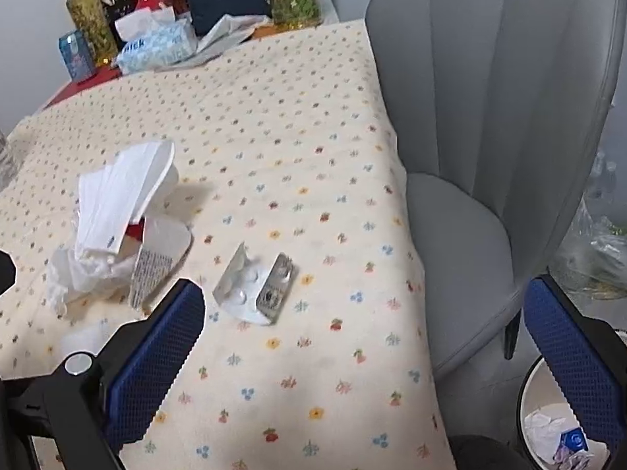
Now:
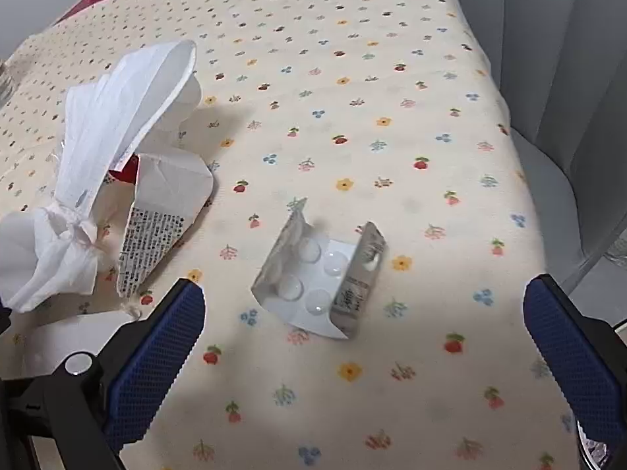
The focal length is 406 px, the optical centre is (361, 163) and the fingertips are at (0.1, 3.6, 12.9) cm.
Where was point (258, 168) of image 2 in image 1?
[219, 226]
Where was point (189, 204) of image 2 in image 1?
[176, 250]
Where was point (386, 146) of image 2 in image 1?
[304, 207]
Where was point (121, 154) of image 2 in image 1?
[134, 217]
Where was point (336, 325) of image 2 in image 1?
[264, 316]
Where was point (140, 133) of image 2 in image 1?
[143, 205]
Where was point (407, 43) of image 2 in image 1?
[327, 130]
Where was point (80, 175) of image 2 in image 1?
[102, 232]
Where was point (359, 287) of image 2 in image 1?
[277, 292]
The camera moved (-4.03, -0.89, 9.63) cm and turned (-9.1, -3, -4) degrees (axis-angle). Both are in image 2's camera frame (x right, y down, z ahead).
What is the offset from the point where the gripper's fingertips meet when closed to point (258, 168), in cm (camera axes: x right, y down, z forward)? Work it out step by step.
Same point in image 1: (219, 226)
Lens distortion: too large to triangulate
Estimated depth ≈ 20.6 cm
Right of the camera = (x − centre x) × depth ÷ focal length = (258 − 361) × 20.6 ÷ 406 = -5.2 cm
Down from the camera = (y − centre y) × depth ÷ focal length = (168 − 163) × 20.6 ÷ 406 = 0.3 cm
From the fingertips = (right, down, depth) − fingertips = (-5.2, 0.3, 20.6) − (0.1, 3.6, 12.9) = (-5.3, -3.3, 7.7) cm
Between the fingers? no
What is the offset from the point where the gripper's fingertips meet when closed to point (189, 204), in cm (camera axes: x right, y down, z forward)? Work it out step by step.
Same point in image 1: (176, 250)
Lens distortion: too large to triangulate
Estimated depth ≈ 17.7 cm
Right of the camera ≈ -8.0 cm
Down from the camera ≈ 1.9 cm
From the fingertips = (right, down, depth) − fingertips = (-8.0, 1.9, 17.7) − (0.1, 3.6, 12.9) = (-8.1, -1.7, 4.8) cm
Between the fingers? no
